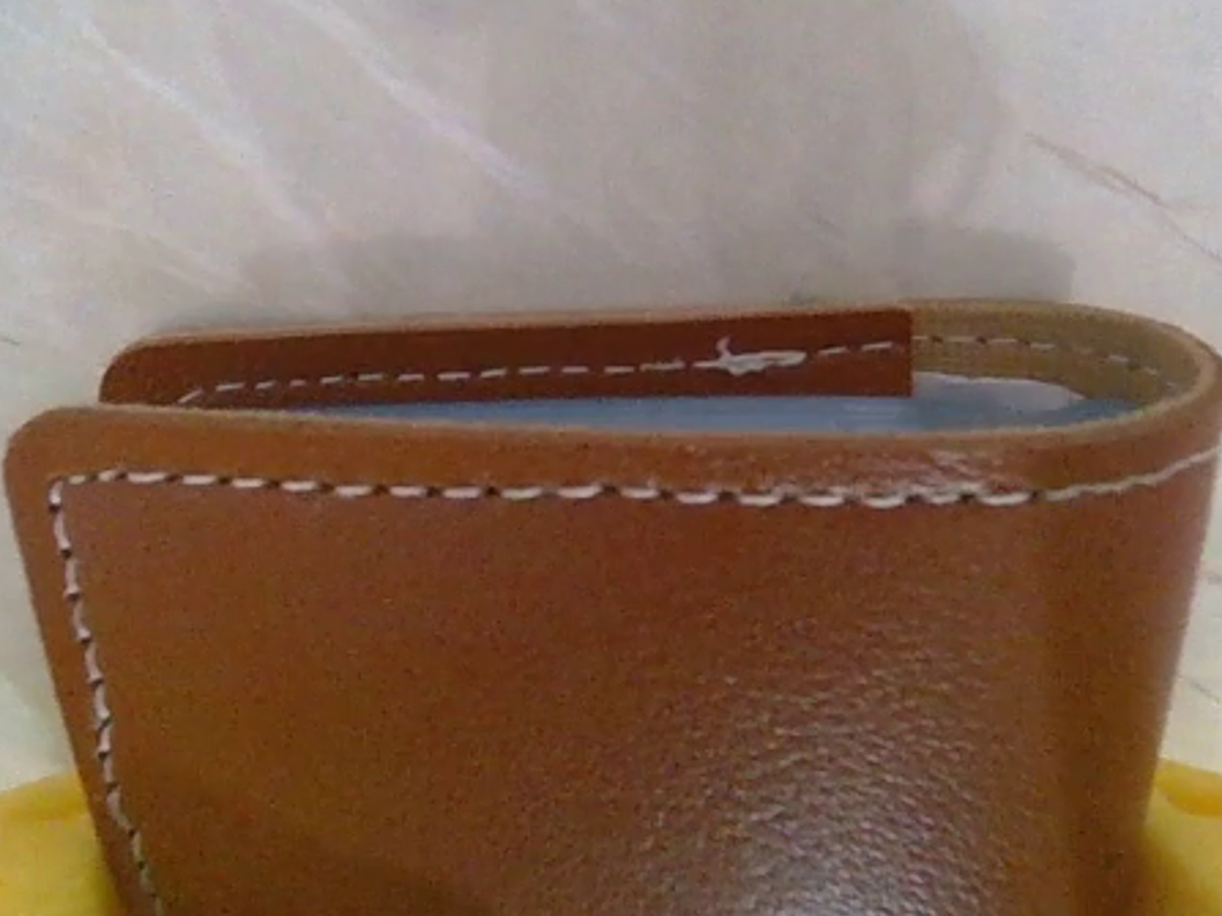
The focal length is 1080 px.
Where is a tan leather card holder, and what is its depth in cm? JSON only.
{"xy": [632, 701], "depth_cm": 5.8}
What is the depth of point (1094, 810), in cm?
6.2
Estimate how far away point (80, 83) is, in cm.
7.2
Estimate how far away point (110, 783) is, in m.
0.066
